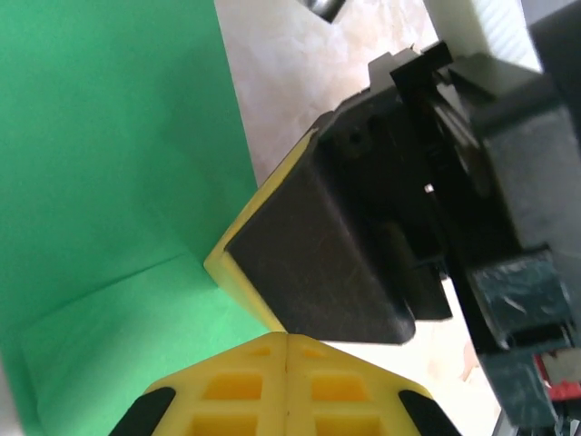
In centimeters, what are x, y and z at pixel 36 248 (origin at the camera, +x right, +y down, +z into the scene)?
(-6.9, 0.8, 9.8)

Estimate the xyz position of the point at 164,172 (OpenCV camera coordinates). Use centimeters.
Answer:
(-4.2, -1.7, 12.4)

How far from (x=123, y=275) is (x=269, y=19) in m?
0.126

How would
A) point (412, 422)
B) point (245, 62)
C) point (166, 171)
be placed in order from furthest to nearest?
point (245, 62) > point (166, 171) > point (412, 422)

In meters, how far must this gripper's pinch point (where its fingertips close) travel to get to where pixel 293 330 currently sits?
0.007

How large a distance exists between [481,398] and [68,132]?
0.324m

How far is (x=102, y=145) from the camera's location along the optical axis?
0.111 metres

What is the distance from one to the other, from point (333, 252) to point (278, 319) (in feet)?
0.093

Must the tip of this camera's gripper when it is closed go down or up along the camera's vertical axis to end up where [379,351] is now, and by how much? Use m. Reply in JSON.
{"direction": "down", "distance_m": 0.037}

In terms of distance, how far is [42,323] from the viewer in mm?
98

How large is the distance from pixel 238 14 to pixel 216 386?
0.143 meters

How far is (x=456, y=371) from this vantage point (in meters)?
0.252

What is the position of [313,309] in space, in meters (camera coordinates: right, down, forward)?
(0.008, 0.023, 0.094)

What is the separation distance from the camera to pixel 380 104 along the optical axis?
0.078m

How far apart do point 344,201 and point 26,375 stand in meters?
0.096

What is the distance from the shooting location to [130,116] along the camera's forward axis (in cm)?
11.7

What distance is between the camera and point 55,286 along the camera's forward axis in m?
0.101

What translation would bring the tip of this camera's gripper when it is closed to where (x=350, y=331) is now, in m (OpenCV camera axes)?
(0.017, -0.005, 0.000)

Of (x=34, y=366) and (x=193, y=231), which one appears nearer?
(x=34, y=366)

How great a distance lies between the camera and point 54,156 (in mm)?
103

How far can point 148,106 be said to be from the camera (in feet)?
0.399

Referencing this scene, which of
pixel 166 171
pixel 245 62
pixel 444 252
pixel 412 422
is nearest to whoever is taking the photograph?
pixel 412 422

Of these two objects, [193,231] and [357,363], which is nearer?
[357,363]

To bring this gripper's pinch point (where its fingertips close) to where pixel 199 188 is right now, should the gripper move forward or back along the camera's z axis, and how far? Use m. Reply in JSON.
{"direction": "forward", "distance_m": 0.039}

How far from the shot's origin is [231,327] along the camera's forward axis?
137 millimetres

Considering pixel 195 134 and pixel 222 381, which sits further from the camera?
pixel 195 134

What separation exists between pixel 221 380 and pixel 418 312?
55 mm
